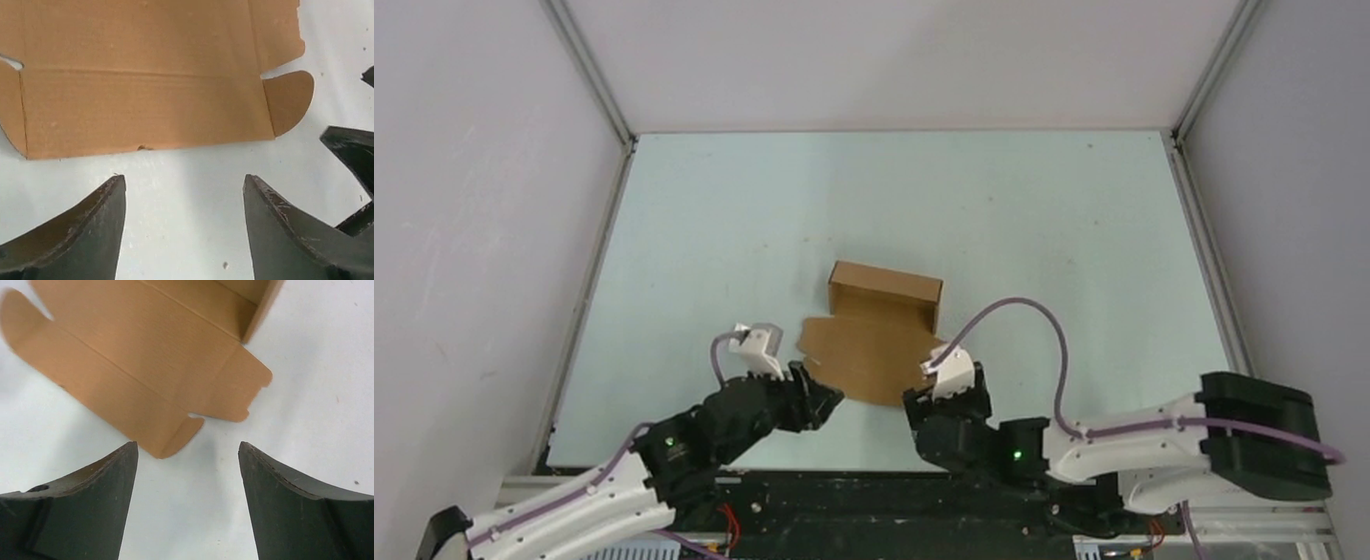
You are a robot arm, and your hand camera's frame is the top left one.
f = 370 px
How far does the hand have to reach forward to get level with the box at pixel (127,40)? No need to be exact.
10 cm

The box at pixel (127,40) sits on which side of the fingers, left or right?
left

